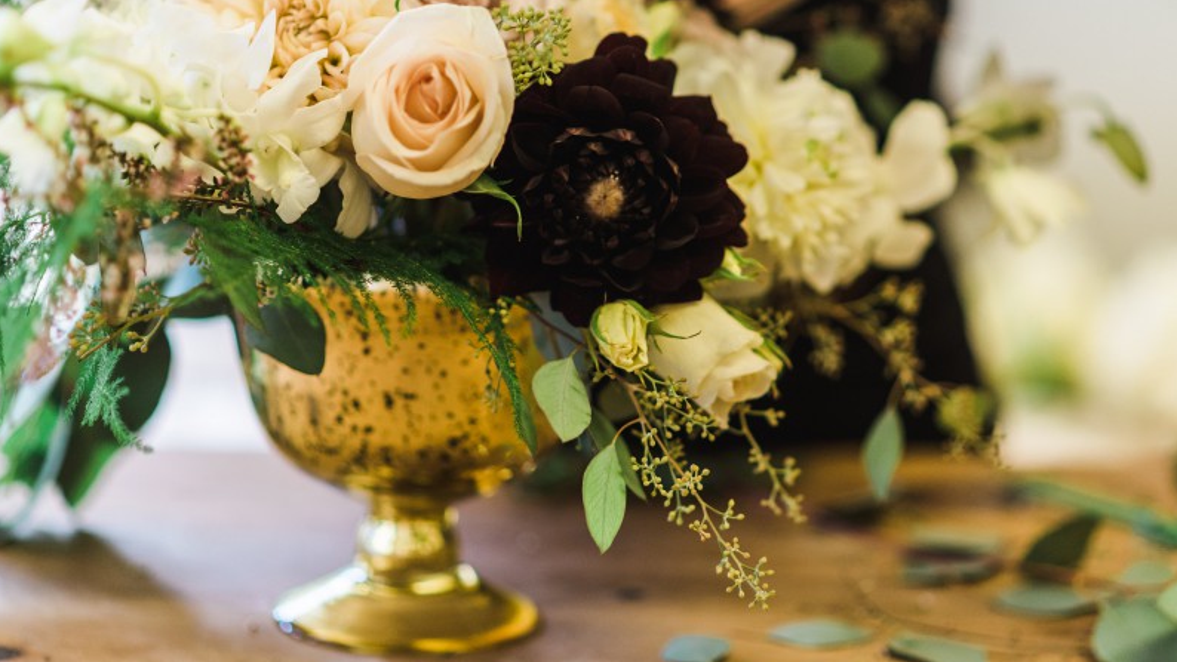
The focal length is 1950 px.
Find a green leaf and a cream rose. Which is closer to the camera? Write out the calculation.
Green leaf: at (132, 413), depth: about 78.6 cm
Cream rose: at (430, 99), depth: about 67.0 cm
Compare the depths: 67.0 < 78.6
Closer to the camera: cream rose
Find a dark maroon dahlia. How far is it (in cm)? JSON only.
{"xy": [614, 187], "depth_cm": 67.7}
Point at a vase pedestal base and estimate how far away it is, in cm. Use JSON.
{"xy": [406, 615], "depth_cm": 76.8}
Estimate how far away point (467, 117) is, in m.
0.666
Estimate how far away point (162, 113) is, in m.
0.647
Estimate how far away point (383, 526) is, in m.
0.783
